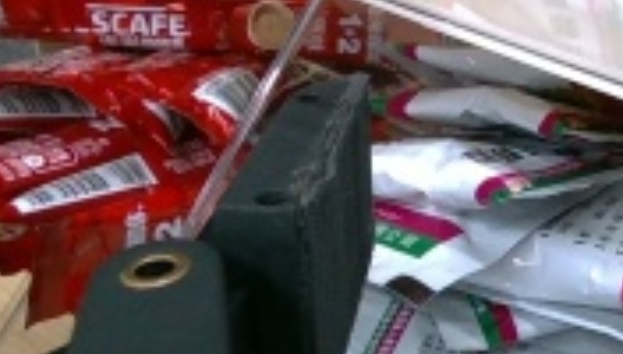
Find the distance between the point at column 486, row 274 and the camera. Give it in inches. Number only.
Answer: 6.6
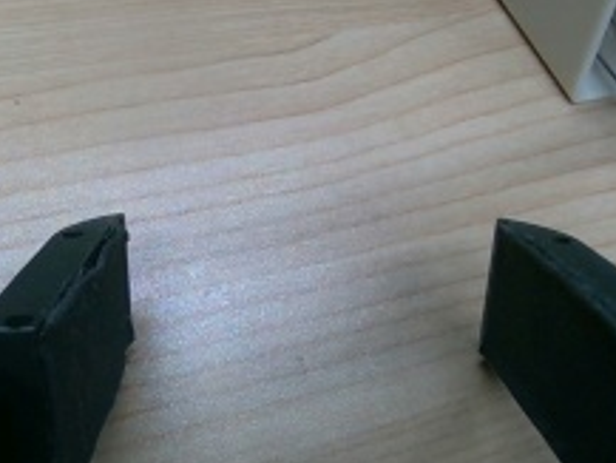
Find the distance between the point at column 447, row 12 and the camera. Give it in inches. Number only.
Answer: 6.2
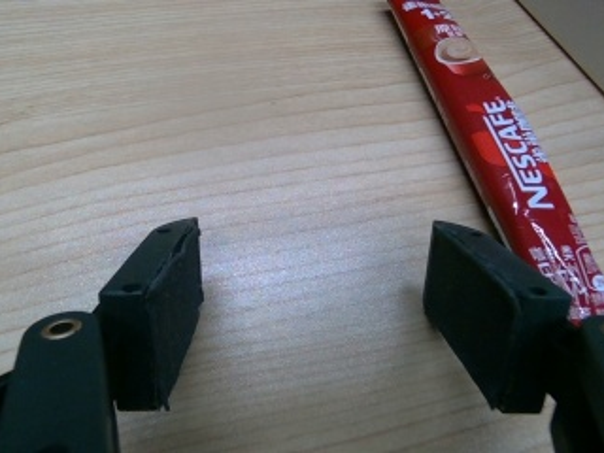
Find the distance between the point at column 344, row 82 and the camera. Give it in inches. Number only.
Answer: 6.0
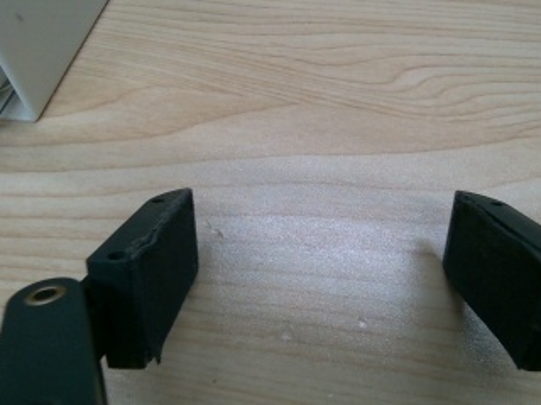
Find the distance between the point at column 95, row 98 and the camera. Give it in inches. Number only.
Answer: 5.4
